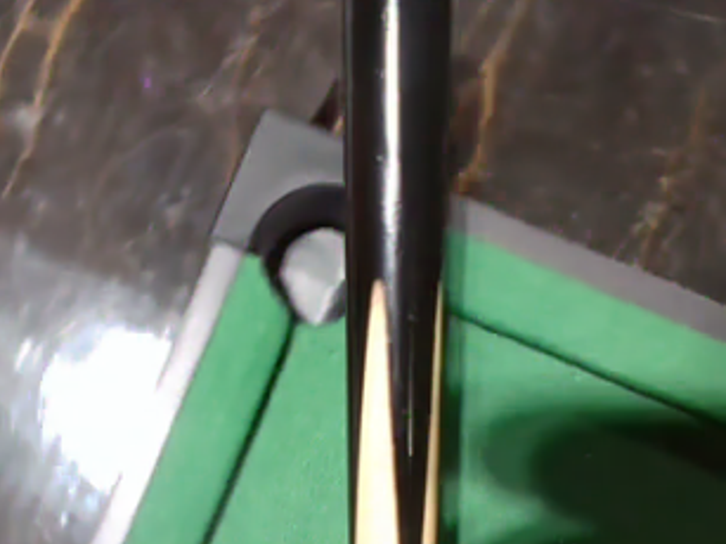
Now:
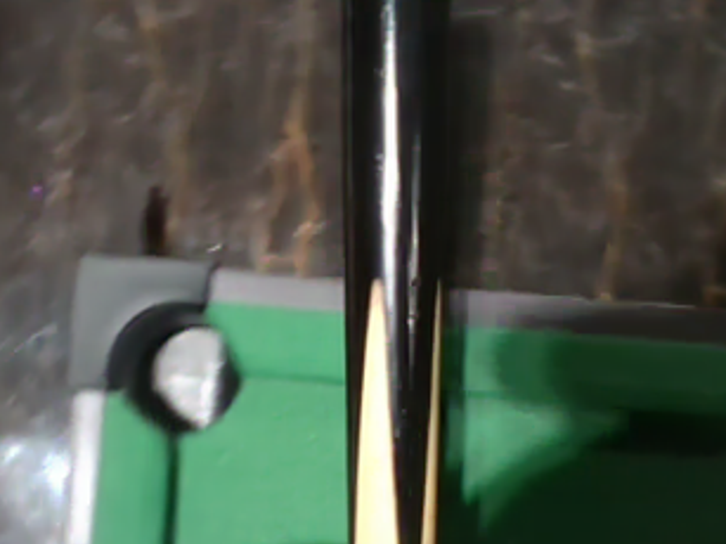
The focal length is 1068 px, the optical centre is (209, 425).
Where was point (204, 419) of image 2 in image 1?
[318, 320]
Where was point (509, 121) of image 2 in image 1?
[701, 132]
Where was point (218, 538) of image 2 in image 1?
[302, 431]
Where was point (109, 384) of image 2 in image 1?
[251, 247]
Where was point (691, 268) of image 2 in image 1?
out of view
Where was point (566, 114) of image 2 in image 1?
out of view
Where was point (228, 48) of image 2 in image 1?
out of view
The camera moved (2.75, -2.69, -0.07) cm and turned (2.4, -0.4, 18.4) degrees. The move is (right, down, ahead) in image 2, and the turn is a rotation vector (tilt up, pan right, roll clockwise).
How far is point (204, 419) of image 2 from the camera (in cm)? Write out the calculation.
Match in image 1: (318, 320)
Lens distortion: small
Corrected for the turn = (318, 320) rotated by (-2.4, 0.4, -18.4) degrees = (293, 334)
Disparity in x = 293 − 204 = 89 px
Pixels from centre = 293 − 209 = 84 px
Depth = (focal length × move right − pixels from centre × move ahead) / disparity = (1068 × 2.75 − 84 × (-0.07)) / 89 = (2937 − (-5.88)) / 89 = 2942.88 / 89 = 33.1 cm
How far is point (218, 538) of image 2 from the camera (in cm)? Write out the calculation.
Match in image 1: (302, 431)
Lens distortion: small
Corrected for the turn = (302, 431) rotated by (-2.4, 0.4, -18.4) degrees = (314, 444)
Disparity in x = 314 − 218 = 96 px
Pixels from centre = 314 − 209 = 105 px
Depth = (focal length × move right − pixels from centre × move ahead) / disparity = (1068 × 2.75 − 105 × (-0.07)) / 96 = (2937 − (-7.35)) / 96 = 2944.35 / 96 = 30.7 cm
